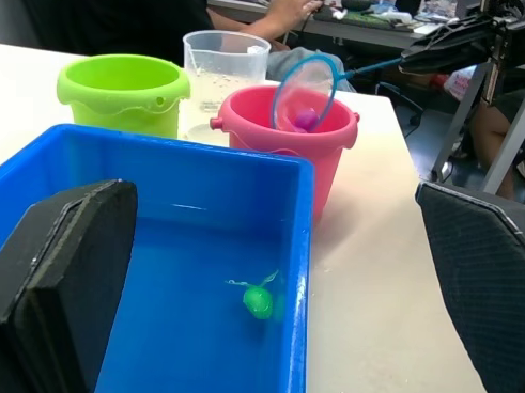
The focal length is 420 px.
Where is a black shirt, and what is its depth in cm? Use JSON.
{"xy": [161, 2], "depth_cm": 85.9}
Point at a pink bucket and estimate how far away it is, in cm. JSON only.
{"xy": [247, 101], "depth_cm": 36.6}
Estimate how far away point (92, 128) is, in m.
0.306
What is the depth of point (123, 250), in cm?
8.8
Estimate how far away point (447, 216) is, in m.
0.086
